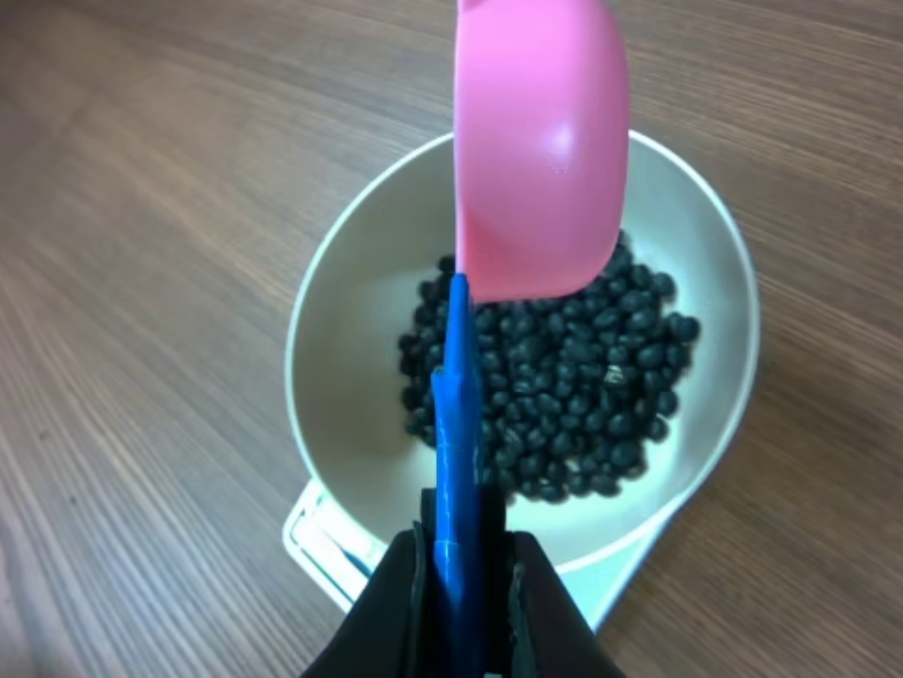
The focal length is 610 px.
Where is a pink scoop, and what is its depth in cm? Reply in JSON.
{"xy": [540, 55], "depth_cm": 11.5}
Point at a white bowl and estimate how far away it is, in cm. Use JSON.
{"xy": [390, 236], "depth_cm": 26.5}
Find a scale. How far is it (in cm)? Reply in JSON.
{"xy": [335, 552], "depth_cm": 30.0}
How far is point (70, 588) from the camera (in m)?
0.38
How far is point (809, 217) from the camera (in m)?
0.28
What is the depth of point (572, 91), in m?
0.12
